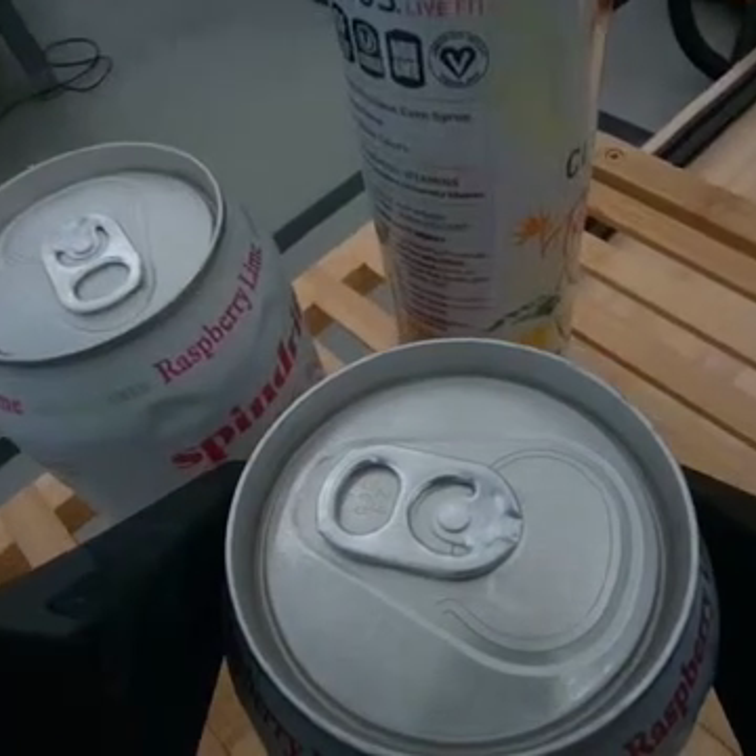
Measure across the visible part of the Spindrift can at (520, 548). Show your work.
True size ≈ 5.6 cm
Edge pixels: (227, 548), (700, 548)
Size in pixels = 700 - 227 = 473 px
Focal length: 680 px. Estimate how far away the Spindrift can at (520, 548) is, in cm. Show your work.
Depth = focal length · true size / size in pixels = 680 · 5.6 / 473 = 8.1 cm
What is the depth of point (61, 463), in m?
0.12
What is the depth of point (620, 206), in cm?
28.0
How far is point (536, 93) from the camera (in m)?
0.13
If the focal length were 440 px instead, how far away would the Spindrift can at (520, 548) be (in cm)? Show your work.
Depth = focal length · true size / size in pixels = 440 · 5.6 / 473 = 5.2 cm
